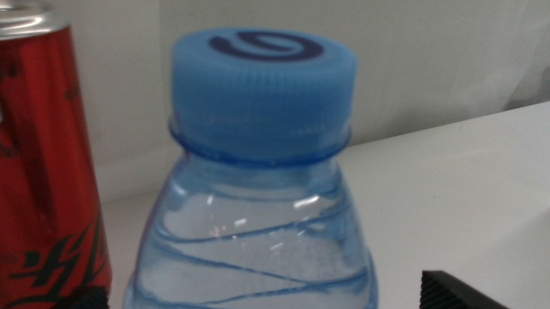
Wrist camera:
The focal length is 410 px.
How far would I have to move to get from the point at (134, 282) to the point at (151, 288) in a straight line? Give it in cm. It comes to 1.1 centimetres.
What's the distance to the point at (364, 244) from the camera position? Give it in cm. That's 26.5 centimetres.
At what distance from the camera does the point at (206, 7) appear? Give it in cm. 24.1 centimetres or so.
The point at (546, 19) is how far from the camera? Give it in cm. Its depth is about 48.6 centimetres.
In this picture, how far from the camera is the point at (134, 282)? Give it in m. Estimated at 0.222 metres.
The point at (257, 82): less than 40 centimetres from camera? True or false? true
